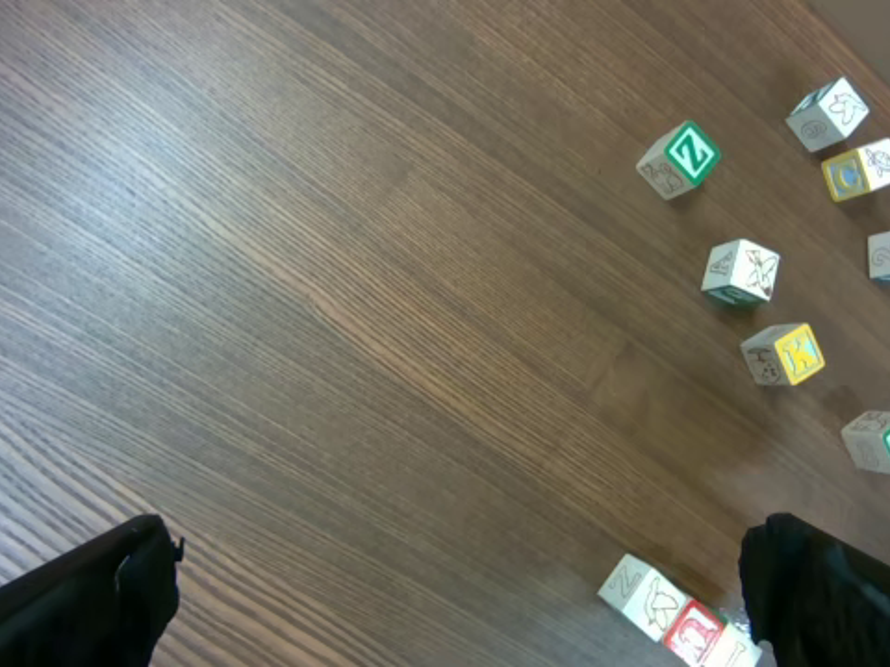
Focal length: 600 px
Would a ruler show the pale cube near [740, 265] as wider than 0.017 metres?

yes

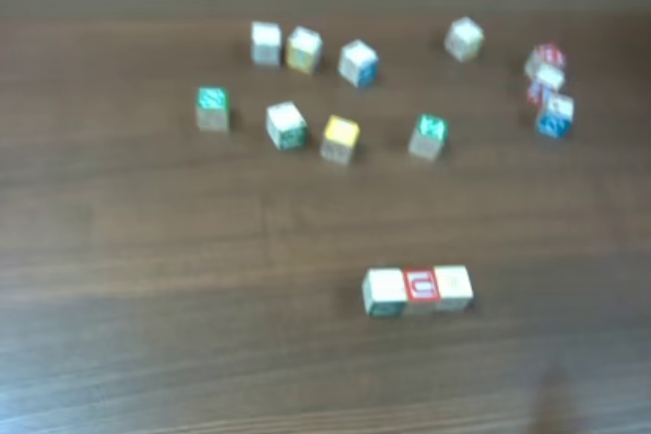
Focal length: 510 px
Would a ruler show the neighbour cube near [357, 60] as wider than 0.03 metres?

yes

